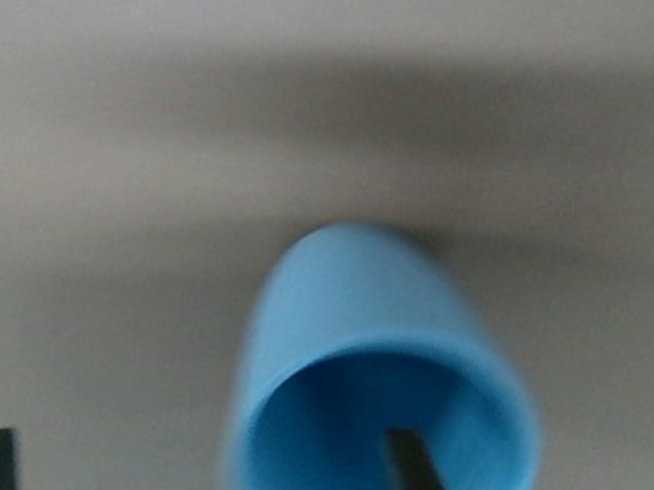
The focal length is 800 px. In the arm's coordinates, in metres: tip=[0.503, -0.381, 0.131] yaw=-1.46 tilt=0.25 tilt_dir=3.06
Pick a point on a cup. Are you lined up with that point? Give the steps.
Cup: at (354, 323)
Spot straight below the gripper: (235, 211)
Error right in the image ~ 0.037 m
Error up in the image ~ 0.001 m
Image right, in the arm's axes = (cos(yaw), sin(yaw)) = (cos(-1.46), sin(-1.46)) = (0.111, -0.994)
Image up, in the arm's axes = (-sin(yaw), cos(yaw)) = (0.994, 0.111)
Move = error right * image right + error up * image up = 0.037 * (0.111, -0.994) + 0.001 * (0.994, 0.111) = (0.005, -0.037) m
Goal = tip + move = (0.503, -0.381) + (0.005, -0.037) = (0.508, -0.418) m
Length of the move = sqrt(0.005**2 + (-0.037)**2) = 0.037 m
Lined up (within 0.02 m)? 0.037 >= 0.02, so no
